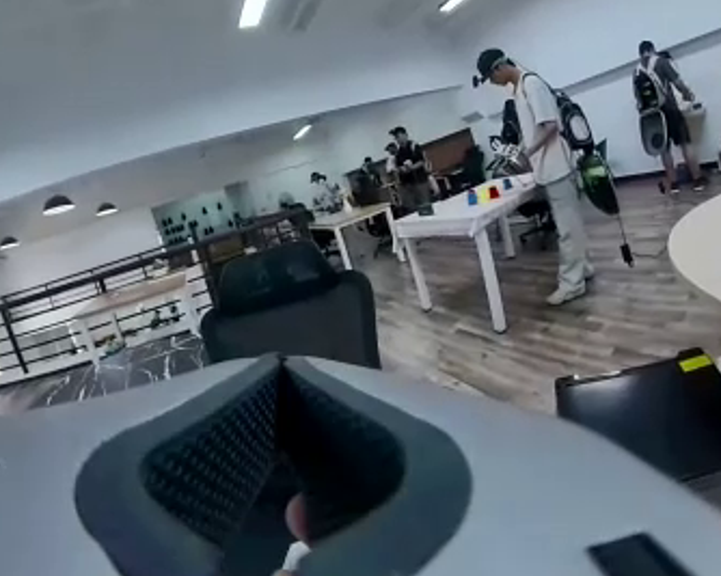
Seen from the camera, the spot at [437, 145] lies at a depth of 622.2 centimetres.
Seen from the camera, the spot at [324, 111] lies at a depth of 413.4 centimetres.
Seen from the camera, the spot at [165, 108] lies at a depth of 308.4 centimetres.
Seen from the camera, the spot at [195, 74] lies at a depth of 315.6 centimetres.
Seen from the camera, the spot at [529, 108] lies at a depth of 193.2 centimetres.
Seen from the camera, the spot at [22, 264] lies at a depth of 481.8 centimetres.
